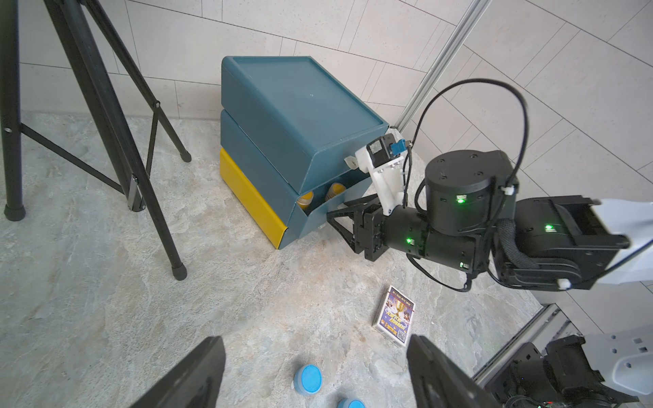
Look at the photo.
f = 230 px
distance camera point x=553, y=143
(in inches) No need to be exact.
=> About 22 in.
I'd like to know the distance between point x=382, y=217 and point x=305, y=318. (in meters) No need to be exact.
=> About 0.20 m.
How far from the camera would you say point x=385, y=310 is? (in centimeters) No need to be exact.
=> About 42 cm.
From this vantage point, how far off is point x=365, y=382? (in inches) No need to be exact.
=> About 14 in.
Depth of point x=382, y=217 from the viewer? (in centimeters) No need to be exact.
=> About 31 cm.
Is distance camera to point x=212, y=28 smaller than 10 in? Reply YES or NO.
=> NO.
